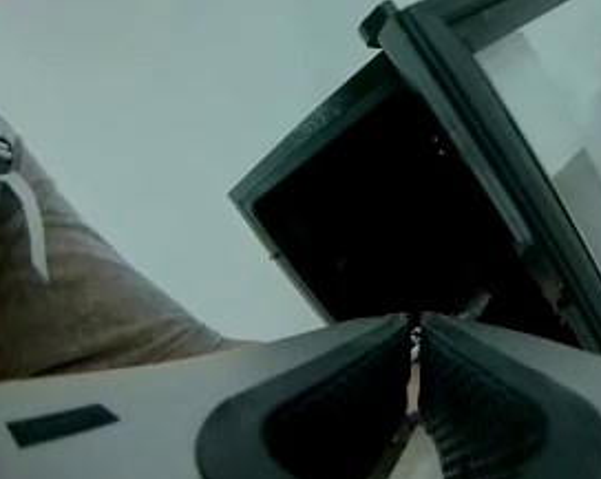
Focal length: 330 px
[INFO] farther object (the surface at 230,89 | the surface at 555,206): the surface at 230,89
[INFO] nearer item, the surface at 546,261 vs the surface at 396,23: the surface at 396,23
[INFO] lens-to-surface at 533,173 distance: 0.168 m
[INFO] closer to camera (the surface at 215,122 vs the surface at 255,292): the surface at 215,122
[INFO] real distance the surface at 546,261 to the surface at 230,89: 0.915 m
